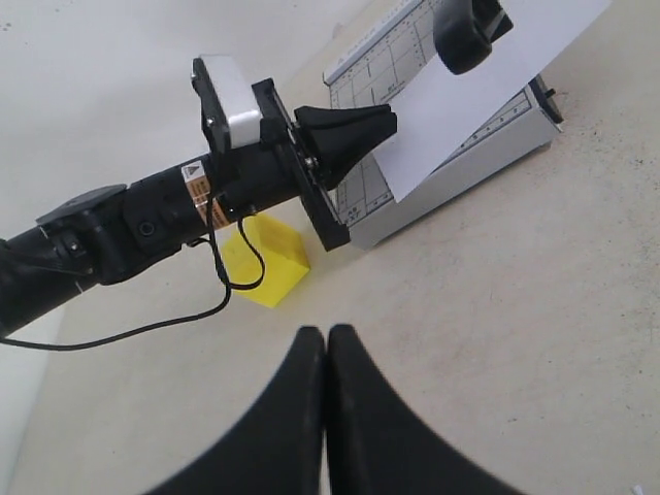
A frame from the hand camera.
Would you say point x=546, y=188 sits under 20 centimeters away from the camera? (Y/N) N
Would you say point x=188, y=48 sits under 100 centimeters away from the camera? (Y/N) Y
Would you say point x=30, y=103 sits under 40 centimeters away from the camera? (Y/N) N
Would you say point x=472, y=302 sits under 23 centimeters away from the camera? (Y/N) N
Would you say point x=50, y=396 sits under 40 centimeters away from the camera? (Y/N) N
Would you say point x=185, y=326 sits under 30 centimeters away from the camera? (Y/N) N
